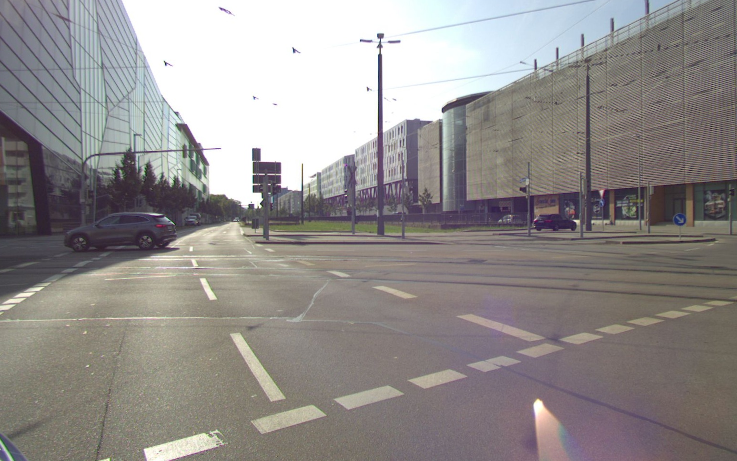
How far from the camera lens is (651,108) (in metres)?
51.4

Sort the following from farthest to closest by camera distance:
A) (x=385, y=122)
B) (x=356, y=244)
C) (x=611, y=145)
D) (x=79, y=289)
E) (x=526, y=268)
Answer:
1. (x=611, y=145)
2. (x=385, y=122)
3. (x=356, y=244)
4. (x=526, y=268)
5. (x=79, y=289)

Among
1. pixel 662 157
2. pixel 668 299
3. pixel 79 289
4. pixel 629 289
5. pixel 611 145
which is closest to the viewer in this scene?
pixel 668 299

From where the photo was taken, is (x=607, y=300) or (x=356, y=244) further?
(x=356, y=244)

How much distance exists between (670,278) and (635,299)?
3.09m

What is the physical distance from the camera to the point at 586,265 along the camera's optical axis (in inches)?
489

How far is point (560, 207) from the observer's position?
6835cm

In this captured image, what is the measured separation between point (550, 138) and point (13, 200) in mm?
68836

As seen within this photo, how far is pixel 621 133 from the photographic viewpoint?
5649 cm

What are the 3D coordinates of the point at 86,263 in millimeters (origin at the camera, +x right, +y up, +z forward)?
(-8805, -990, 15166)

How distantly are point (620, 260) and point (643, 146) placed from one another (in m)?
46.9

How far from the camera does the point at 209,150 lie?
102 ft

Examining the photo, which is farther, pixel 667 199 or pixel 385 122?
pixel 667 199

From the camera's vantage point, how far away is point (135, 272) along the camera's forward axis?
1223 cm

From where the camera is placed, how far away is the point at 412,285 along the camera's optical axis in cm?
941

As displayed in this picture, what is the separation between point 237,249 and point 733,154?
46.3 m

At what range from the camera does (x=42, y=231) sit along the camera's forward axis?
35.6m

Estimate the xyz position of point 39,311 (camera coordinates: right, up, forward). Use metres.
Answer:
(-5.08, -1.21, 7.56)

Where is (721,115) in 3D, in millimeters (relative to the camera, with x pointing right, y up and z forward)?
(33584, 10616, 43938)

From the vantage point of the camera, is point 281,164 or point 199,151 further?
point 281,164

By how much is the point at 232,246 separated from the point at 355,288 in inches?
582

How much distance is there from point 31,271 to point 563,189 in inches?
2590

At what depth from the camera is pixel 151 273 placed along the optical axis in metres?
12.3
